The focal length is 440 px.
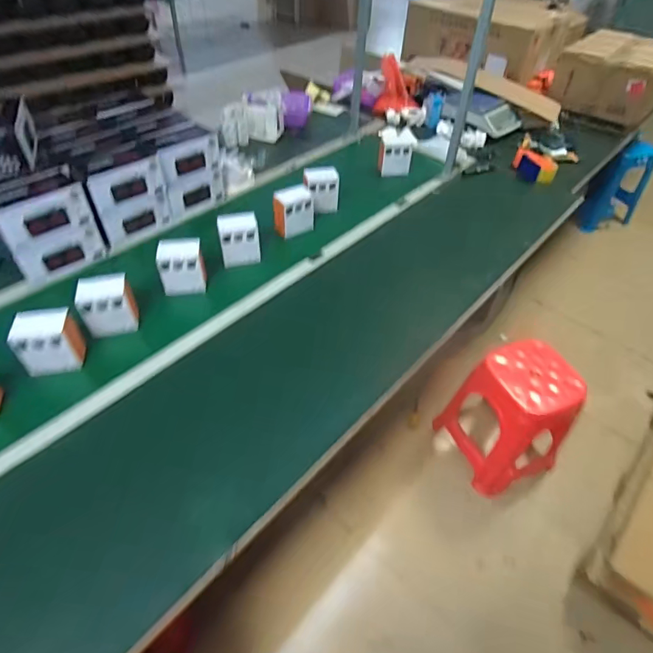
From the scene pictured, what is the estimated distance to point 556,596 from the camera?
1219 millimetres

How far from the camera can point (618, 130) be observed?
173.0 centimetres

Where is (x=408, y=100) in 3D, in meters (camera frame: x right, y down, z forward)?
(0.340, -0.935, 1.804)

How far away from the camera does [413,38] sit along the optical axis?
2.122m

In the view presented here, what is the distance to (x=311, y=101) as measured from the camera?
1.768 meters

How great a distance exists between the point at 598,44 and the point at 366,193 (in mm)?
1250

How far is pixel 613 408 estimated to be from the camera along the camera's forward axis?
176.7 cm

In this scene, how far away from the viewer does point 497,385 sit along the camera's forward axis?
1.251m

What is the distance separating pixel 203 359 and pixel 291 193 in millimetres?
514

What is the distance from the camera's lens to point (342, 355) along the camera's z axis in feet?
4.255

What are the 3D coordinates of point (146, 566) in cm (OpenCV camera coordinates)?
(-36.2, 48.4, 87.8)

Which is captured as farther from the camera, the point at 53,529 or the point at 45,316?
the point at 45,316

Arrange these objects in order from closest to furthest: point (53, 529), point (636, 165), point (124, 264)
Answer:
point (53, 529) < point (124, 264) < point (636, 165)

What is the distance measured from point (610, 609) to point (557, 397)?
552 mm

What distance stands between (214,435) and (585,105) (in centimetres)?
182.2

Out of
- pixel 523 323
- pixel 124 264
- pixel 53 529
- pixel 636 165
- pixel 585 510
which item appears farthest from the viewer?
pixel 636 165

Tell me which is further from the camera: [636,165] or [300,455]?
[636,165]

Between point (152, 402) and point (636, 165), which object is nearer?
point (152, 402)

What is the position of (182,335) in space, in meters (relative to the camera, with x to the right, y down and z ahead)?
(-0.336, 0.022, 1.016)

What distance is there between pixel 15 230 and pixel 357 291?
0.846 metres

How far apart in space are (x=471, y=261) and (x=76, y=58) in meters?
1.645

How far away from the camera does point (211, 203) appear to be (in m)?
1.311

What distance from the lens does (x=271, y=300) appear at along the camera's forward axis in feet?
3.735
